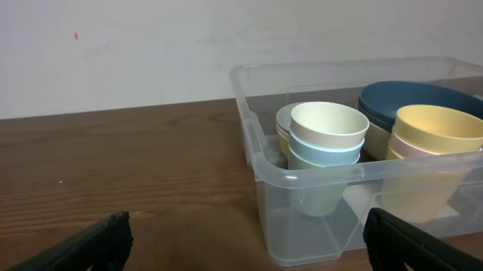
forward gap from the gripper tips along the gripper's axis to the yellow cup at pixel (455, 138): 123 mm
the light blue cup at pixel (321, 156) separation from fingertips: 158 mm
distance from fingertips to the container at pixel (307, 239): 163 mm
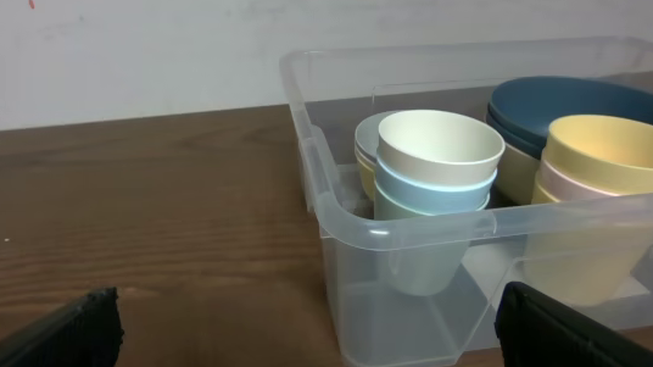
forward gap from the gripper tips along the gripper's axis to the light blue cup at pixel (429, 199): 130 mm
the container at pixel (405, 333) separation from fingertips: 163 mm
